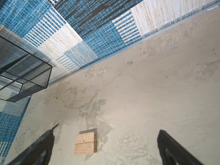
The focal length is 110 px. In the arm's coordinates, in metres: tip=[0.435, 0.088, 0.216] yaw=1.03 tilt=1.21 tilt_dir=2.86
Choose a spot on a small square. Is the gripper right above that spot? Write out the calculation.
Small square: pixel (86, 143)
Going straight down, the gripper lands at: (157, 153)
Error right in the image ≈ -0.190 m
Error up in the image ≈ 0.032 m
Image right, in the arm's axes = (cos(yaw), sin(yaw)) = (cos(1.03), sin(1.03)) = (0.515, 0.857)
Image up, in the arm's axes = (-sin(yaw), cos(yaw)) = (-0.857, 0.515)
Move = error right × image right + error up × image up = -0.190 × (0.515, 0.857) + 0.032 × (-0.857, 0.515) = (-0.125, -0.146) m
Target = tip + move = (0.435, 0.088) + (-0.125, -0.146) = (0.310, -0.058) m
Distance to move = √((-0.125)² + (-0.146)²) = 0.192 m
Lined up (within 0.02 m)? 0.192 ≥ 0.02, so no
